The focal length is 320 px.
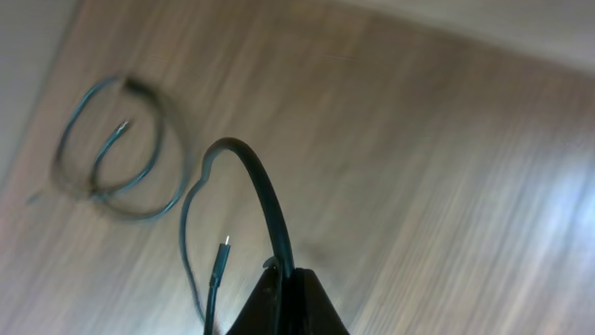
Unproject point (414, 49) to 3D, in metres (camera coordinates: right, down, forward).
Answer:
(0.118, -0.120, 0.324)

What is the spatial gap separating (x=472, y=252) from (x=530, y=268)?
0.158 ft

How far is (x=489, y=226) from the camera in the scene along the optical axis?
0.969 feet

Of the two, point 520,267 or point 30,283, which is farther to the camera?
point 30,283

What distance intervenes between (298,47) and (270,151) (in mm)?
119

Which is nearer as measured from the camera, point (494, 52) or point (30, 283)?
point (494, 52)

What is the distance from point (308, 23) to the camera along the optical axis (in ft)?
1.15

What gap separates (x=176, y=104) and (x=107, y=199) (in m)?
0.15

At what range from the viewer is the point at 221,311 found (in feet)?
1.14

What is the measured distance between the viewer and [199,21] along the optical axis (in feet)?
1.25

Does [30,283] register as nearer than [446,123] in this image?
No

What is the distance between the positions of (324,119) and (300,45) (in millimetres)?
89

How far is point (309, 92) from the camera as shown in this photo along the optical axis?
344mm

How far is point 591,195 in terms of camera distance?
11.03 inches

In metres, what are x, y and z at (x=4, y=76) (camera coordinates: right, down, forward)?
(-0.371, -0.115, 0.391)

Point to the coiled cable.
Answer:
(118, 153)

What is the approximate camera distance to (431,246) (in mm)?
305

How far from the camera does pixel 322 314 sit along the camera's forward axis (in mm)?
65
